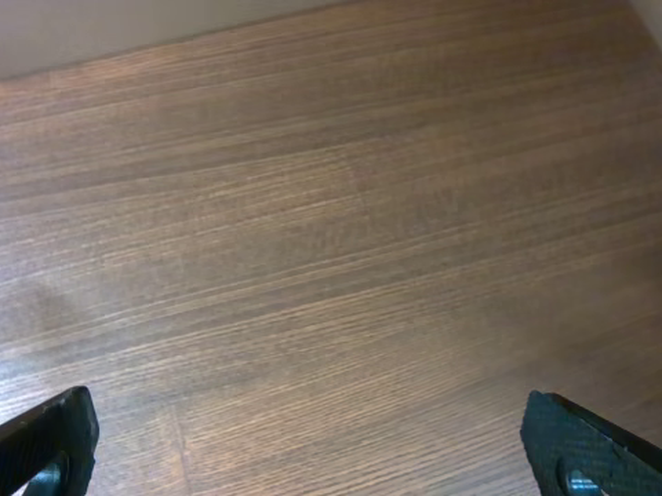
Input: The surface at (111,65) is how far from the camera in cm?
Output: 37.1 cm
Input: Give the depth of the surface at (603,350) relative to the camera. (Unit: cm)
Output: 33.2 cm
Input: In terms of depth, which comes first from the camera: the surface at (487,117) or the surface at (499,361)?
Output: the surface at (499,361)
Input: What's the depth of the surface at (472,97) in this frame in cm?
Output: 39.2 cm
